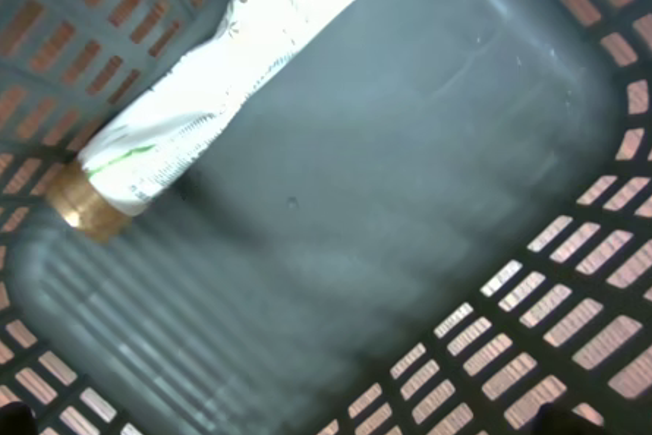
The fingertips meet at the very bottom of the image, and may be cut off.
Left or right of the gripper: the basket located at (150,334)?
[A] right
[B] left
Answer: B
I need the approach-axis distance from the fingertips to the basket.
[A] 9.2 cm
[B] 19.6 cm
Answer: B
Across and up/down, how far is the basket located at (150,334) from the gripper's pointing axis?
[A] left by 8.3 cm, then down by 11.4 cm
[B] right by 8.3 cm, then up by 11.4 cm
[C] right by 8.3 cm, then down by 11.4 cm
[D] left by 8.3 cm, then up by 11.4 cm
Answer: A
